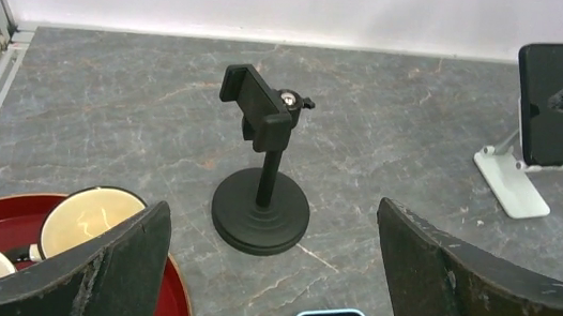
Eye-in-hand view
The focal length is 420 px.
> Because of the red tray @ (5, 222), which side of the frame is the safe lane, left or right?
Right
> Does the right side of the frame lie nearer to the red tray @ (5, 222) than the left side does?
No
